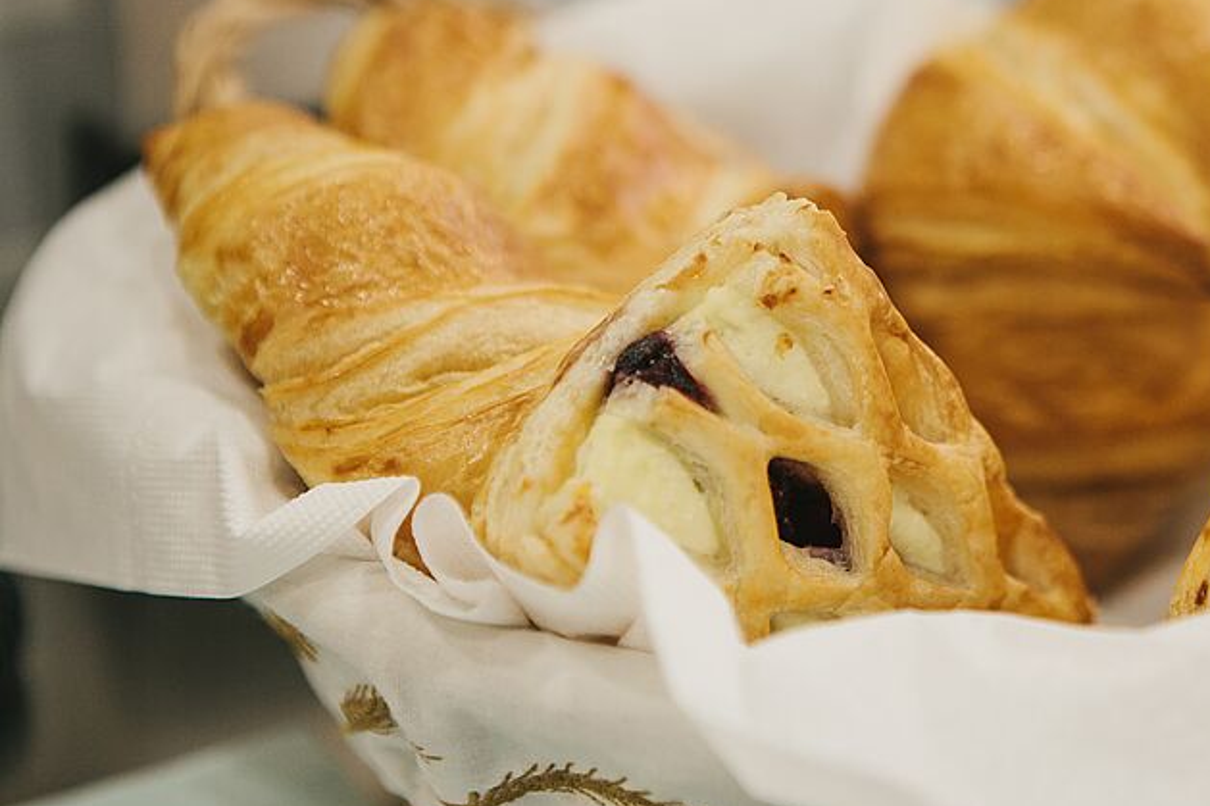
How far off is the point at (441, 685) from the blueberry filling seen at (806, 510)?
0.064 m
From the camera, how far is the cream cheese filling seen at (649, 481)?
0.429 m
Q: distance between the dark berry filling seen at (658, 368) and the basket handle seen at (281, 2)?
0.208 m
Quick one: depth of the basket handle seen at (281, 2)?
0.598 m
Now determine: the blueberry filling seen at (806, 510) or the point at (27, 731), which is farther from the camera?
The point at (27, 731)
Find out if the point at (614, 633) is farther than 0.75 m from the camera
No
Camera distance of the dark berry filling seen at (658, 368)?
0.428 m
